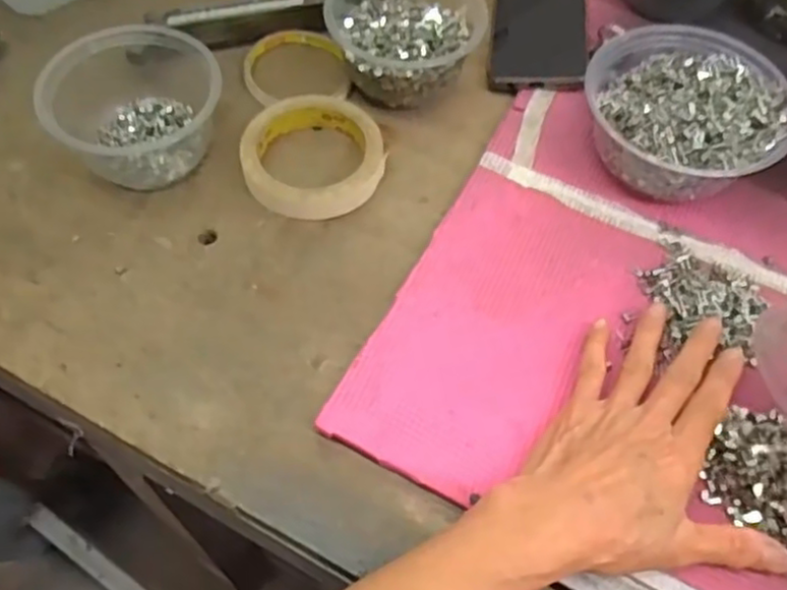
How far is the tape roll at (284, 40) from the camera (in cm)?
56.3
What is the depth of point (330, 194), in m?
0.496
